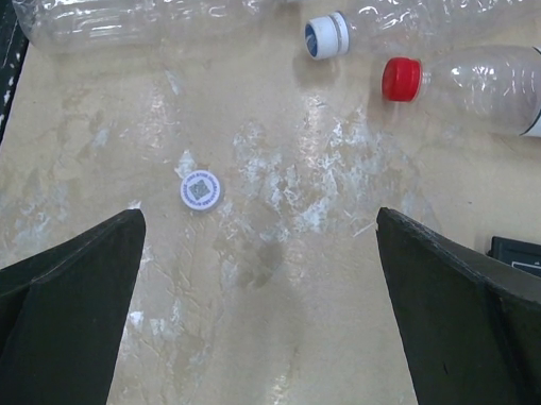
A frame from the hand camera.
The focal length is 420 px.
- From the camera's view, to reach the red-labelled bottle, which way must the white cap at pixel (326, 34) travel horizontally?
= right
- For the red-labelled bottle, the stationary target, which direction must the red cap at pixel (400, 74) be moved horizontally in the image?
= right
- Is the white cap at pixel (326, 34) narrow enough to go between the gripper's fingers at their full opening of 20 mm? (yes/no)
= No
